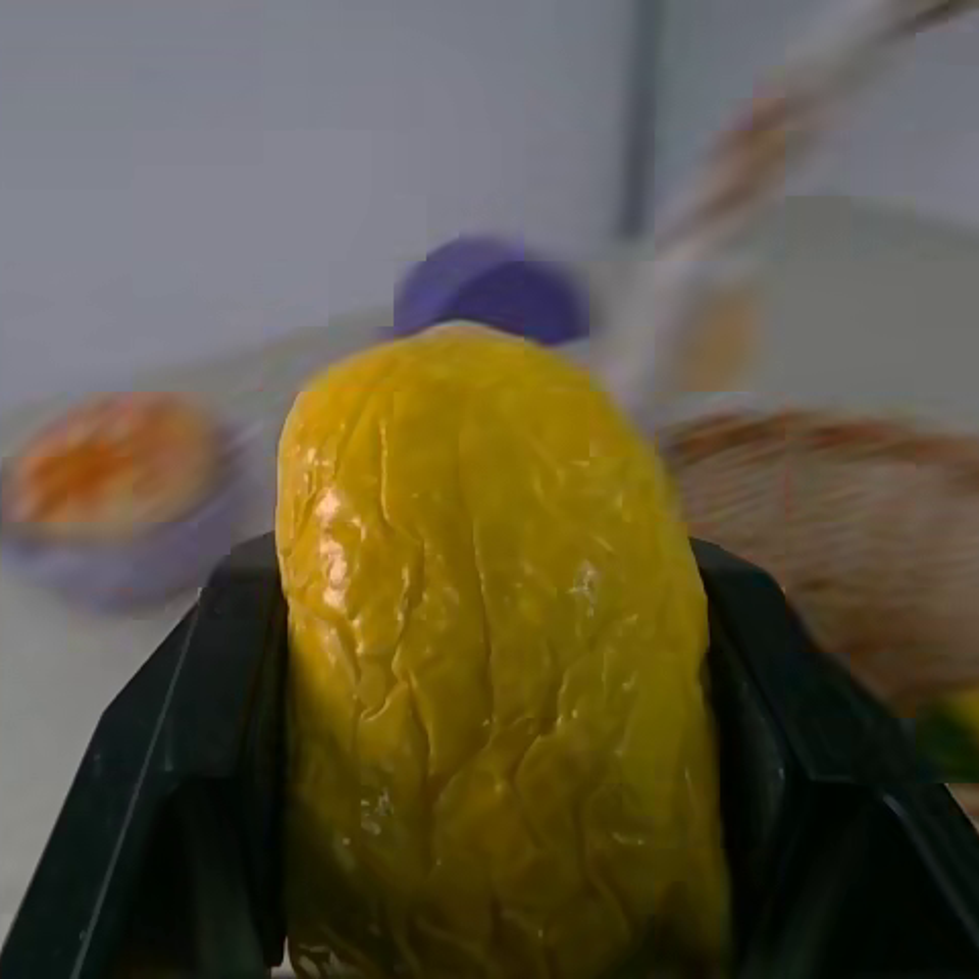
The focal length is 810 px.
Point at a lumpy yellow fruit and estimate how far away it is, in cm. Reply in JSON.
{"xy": [504, 810], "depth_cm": 6.1}
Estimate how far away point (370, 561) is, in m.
0.07
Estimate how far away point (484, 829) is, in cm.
6.1
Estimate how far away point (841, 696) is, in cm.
6.3
